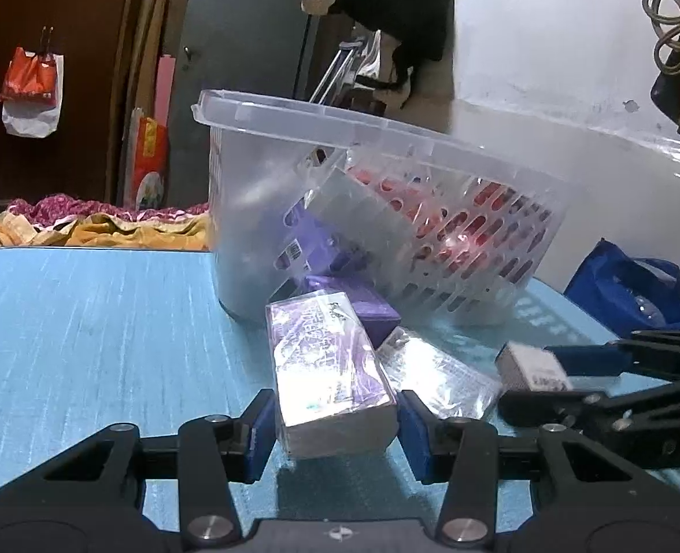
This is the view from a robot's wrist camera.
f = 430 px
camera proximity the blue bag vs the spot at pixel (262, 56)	The blue bag
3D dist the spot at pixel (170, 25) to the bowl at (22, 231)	Can't see any bowl
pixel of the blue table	(65, 331)
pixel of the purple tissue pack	(328, 366)
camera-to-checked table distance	Checked table not found
